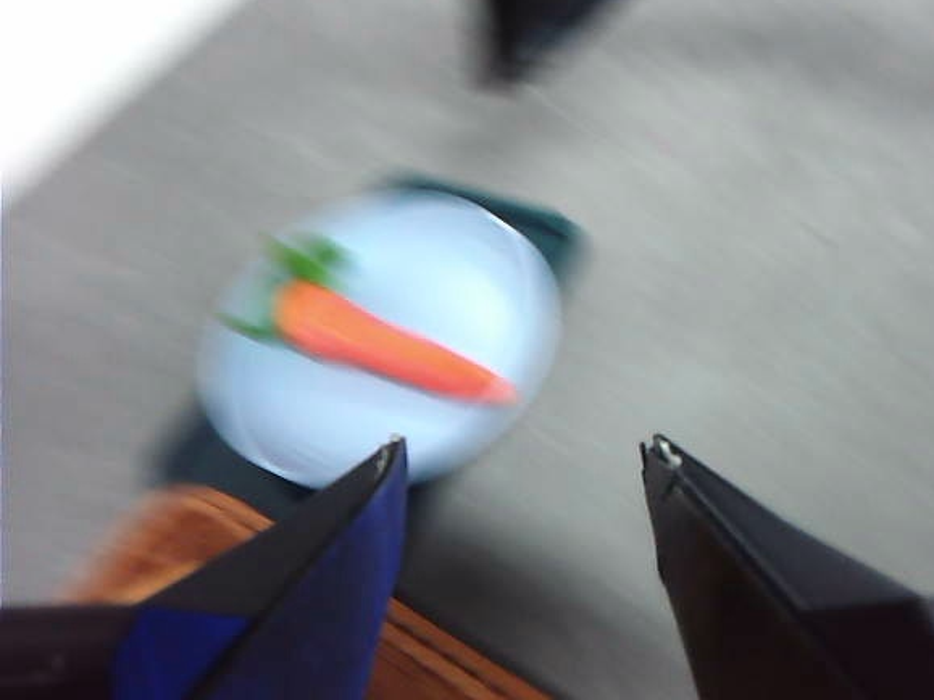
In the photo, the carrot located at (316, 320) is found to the left of the gripper.
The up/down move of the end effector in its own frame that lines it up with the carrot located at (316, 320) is 8 cm down.
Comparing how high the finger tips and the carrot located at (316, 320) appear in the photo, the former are lower.
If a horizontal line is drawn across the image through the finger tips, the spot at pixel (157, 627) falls below it.
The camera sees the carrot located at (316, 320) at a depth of 43 cm.
